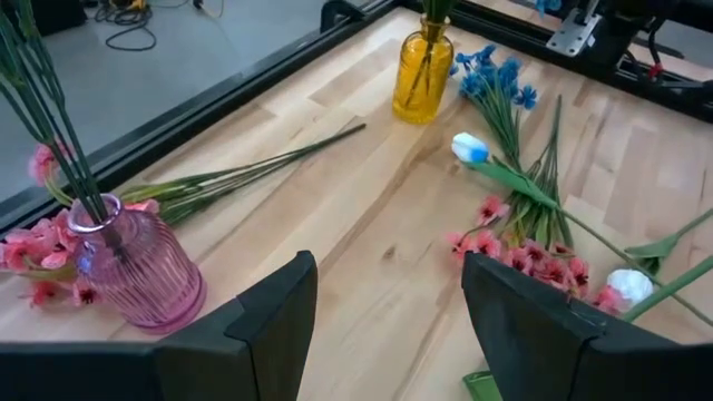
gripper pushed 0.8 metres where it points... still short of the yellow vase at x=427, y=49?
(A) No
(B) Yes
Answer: (A)
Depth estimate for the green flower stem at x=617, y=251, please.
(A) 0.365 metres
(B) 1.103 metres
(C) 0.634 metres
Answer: (A)
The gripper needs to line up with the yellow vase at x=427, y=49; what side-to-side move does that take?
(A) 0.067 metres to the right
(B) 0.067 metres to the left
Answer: (A)
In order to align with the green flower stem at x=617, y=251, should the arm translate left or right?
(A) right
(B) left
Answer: (A)
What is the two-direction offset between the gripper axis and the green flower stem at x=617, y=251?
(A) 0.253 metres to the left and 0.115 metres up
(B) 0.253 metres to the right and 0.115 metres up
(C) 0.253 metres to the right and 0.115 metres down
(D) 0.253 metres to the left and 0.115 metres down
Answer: (C)
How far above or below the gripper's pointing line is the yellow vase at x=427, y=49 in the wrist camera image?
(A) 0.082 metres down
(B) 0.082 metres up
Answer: (B)
